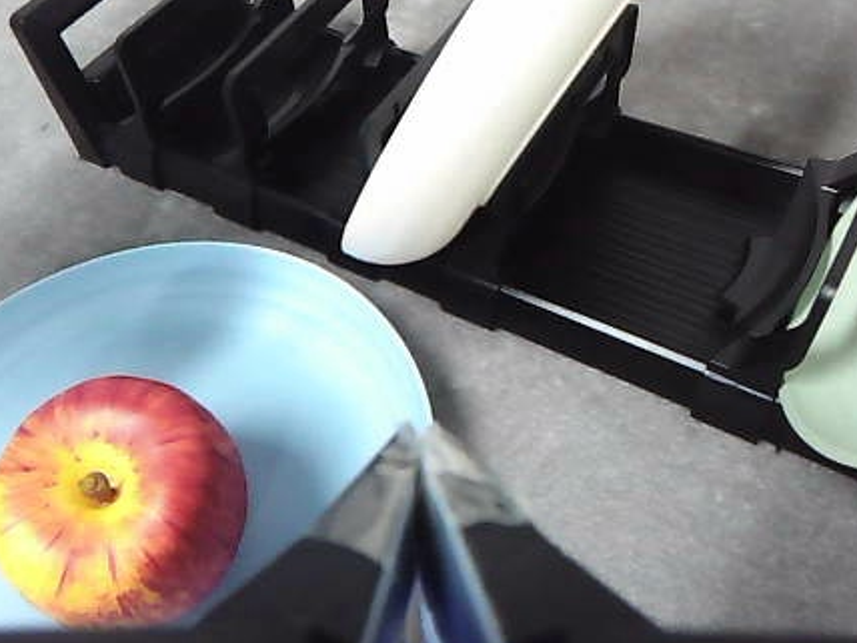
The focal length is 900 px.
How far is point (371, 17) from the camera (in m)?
0.407
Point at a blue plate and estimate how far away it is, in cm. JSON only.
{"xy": [295, 361], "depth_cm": 34.0}
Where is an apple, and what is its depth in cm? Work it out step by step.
Pixel: (117, 491)
Endpoints: (28, 416), (206, 594)
Span in the image = sqrt((206 - 28)^2 + (594 - 416)^2) = 252 px
True span: about 7.2 cm
Distance = focal length * true span / span in the image = 900 * 7.2 / 252 = 25.7 cm
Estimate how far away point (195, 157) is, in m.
0.392
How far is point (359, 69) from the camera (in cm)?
41.9
